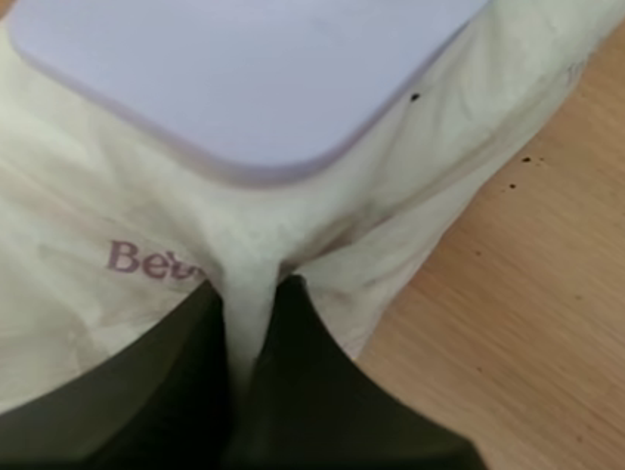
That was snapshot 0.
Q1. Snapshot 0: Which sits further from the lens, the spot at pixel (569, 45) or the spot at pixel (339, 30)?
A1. spot at pixel (569, 45)

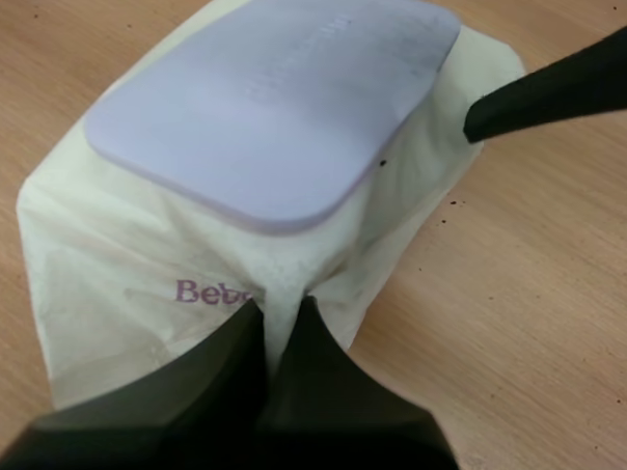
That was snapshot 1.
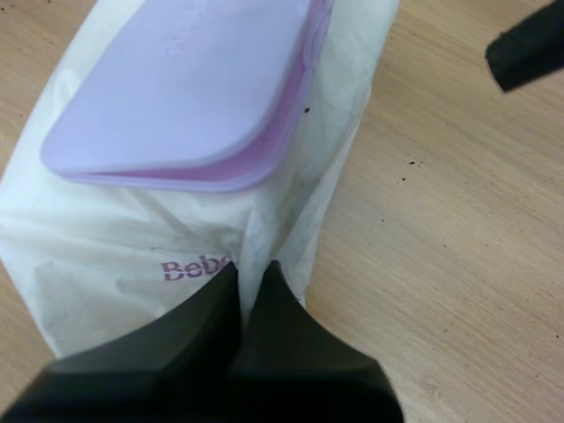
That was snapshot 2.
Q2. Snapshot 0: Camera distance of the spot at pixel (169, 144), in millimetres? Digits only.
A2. 97

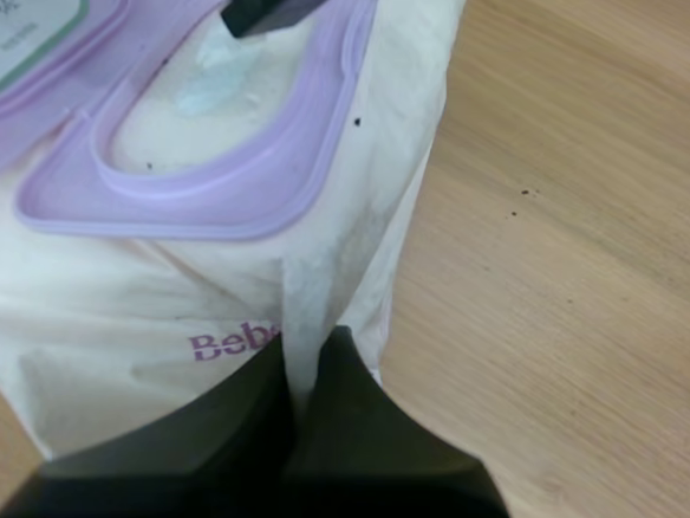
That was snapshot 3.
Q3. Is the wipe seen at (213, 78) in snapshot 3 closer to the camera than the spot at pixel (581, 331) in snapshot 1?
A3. No

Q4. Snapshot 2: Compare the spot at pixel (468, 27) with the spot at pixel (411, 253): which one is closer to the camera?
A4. spot at pixel (411, 253)

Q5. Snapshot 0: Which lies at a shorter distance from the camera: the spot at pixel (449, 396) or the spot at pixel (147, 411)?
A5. spot at pixel (147, 411)

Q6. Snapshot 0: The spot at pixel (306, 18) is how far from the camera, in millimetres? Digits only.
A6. 109

